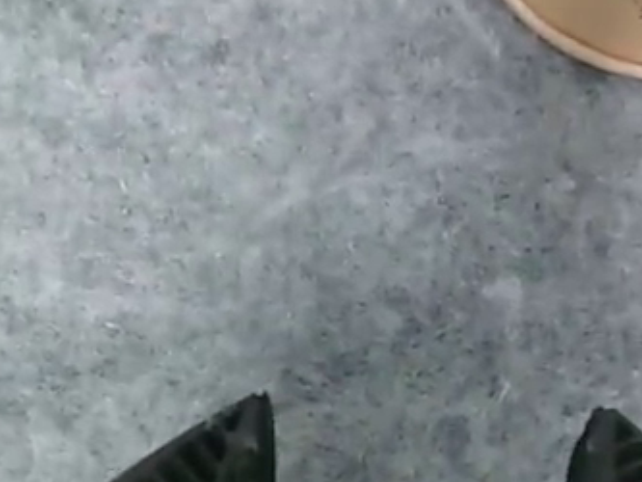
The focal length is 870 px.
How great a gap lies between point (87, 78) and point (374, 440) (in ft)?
0.269

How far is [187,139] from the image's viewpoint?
0.517 ft

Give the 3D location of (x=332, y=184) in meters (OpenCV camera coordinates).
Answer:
(0.002, -0.010, 0.159)

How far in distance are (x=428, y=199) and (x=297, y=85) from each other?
32 mm

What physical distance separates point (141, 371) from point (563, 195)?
0.083 metres

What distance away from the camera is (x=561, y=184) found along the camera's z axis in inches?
6.44

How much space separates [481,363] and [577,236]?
0.030m

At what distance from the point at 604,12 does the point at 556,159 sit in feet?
0.088

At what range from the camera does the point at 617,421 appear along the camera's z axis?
0.402ft

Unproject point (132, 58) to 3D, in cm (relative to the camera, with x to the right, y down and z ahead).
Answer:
(-3.4, -3.3, 15.9)

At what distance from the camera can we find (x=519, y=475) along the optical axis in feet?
0.505

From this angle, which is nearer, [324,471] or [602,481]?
[602,481]

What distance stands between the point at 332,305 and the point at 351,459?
0.027 metres

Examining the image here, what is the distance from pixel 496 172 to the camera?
0.163 metres

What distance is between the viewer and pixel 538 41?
16.7 cm

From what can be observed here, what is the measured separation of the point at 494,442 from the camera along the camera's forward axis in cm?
15.4

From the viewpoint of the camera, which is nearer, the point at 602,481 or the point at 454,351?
the point at 602,481

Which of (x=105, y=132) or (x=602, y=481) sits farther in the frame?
(x=105, y=132)

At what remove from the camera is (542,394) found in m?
0.157

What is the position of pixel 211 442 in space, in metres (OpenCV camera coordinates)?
(-0.014, 0.026, 0.113)

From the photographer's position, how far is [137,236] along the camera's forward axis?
0.154 meters
